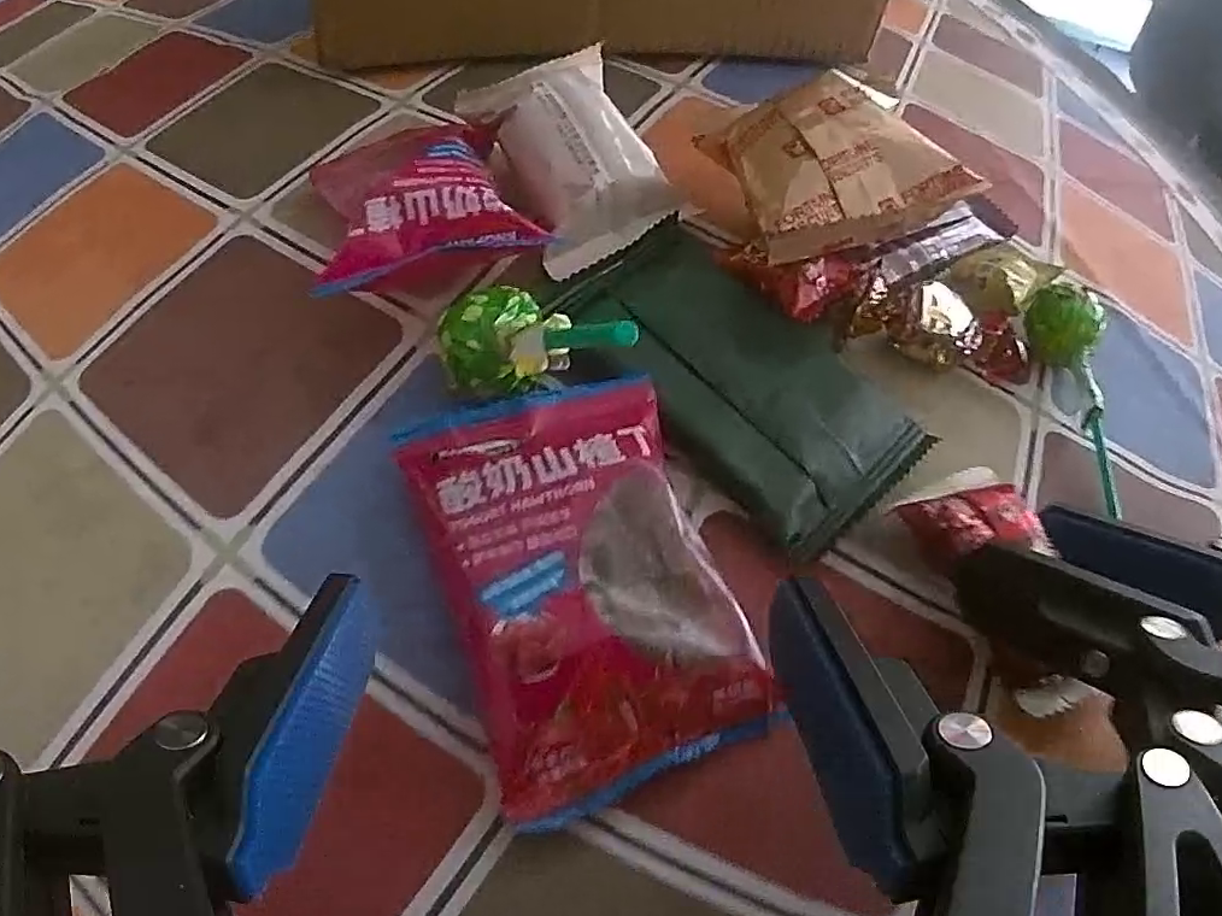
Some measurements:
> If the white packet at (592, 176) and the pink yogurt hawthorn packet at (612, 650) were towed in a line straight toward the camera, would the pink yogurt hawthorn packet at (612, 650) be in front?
yes
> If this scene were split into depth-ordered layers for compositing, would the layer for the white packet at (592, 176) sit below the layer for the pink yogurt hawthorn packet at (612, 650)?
yes
